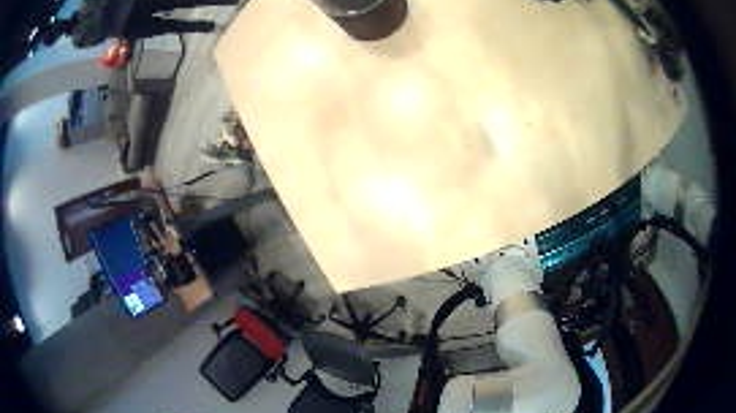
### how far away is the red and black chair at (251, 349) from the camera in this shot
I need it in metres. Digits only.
1.410

